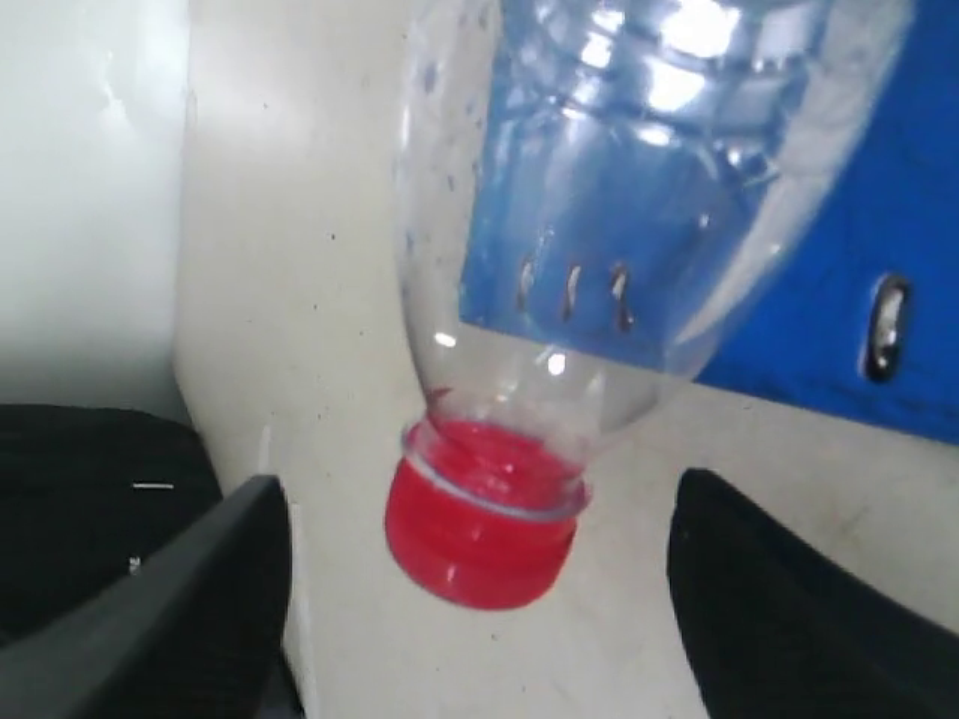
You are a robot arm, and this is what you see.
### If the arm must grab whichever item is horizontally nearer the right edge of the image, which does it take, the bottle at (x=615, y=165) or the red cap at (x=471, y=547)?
the bottle

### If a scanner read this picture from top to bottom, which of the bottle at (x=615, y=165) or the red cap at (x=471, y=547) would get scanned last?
the red cap

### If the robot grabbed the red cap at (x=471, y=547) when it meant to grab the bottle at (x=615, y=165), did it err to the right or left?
left

